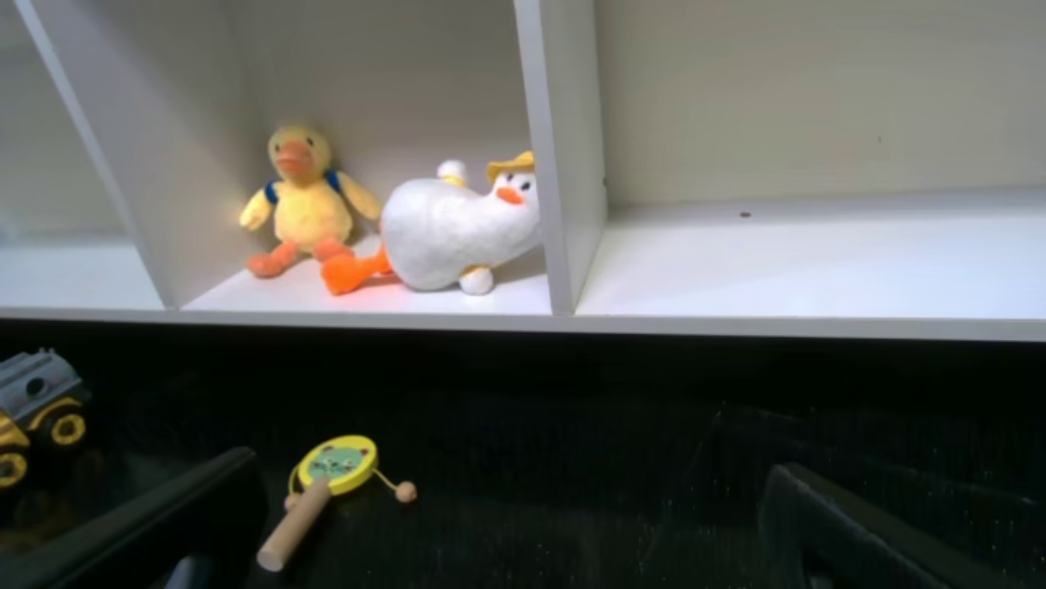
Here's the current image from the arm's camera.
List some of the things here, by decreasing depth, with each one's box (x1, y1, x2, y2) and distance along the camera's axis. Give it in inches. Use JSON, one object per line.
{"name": "white shelf", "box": [0, 239, 163, 319], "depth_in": 20.5}
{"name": "yellow duck plush toy", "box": [239, 126, 381, 278], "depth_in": 18.0}
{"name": "toy truck", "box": [0, 348, 90, 492], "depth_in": 16.0}
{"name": "white shelf", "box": [183, 249, 551, 327], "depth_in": 14.2}
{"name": "white duck plush toy", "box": [322, 152, 541, 294], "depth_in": 13.8}
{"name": "yellow rattle drum", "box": [257, 435, 417, 571], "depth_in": 13.6}
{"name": "white shelf", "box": [577, 190, 1046, 321], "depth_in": 12.7}

